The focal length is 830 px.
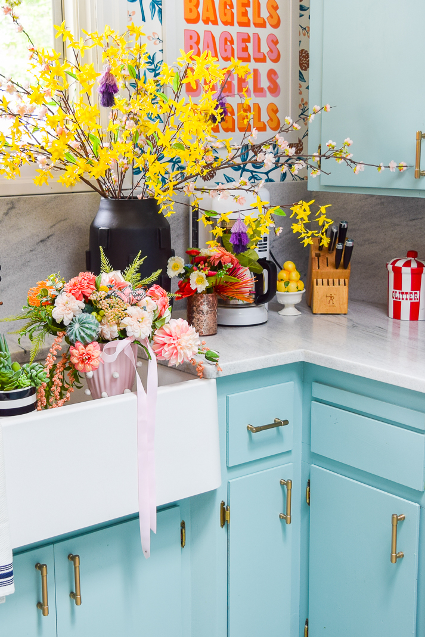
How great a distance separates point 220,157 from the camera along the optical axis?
2545 mm

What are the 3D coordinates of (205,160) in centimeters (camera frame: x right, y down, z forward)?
(-2, -43, 230)

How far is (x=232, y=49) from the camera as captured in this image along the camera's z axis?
266 cm

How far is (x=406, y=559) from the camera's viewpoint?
195 cm

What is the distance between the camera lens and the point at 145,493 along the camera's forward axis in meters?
1.82

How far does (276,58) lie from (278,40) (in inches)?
2.3

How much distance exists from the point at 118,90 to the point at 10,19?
20.0 inches

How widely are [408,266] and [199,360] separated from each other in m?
0.84

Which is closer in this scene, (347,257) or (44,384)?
(44,384)

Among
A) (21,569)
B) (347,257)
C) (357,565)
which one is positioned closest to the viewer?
(21,569)

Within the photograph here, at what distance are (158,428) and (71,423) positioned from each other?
9.2 inches

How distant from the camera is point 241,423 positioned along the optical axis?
205 cm

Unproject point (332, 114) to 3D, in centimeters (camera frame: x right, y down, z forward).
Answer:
(35, -59, 242)

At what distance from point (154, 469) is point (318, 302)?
893mm

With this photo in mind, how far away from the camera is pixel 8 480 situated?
1614mm

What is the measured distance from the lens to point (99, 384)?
183cm

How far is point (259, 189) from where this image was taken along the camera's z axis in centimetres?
245

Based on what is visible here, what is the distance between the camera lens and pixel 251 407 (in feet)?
6.76

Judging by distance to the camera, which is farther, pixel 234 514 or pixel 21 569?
pixel 234 514

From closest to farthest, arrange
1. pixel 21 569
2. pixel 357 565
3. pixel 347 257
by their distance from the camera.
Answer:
pixel 21 569 < pixel 357 565 < pixel 347 257

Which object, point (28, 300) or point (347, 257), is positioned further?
point (347, 257)

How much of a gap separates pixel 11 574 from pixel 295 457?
0.86 meters

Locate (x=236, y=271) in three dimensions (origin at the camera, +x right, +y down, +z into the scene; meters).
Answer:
(0.07, -0.13, 2.30)
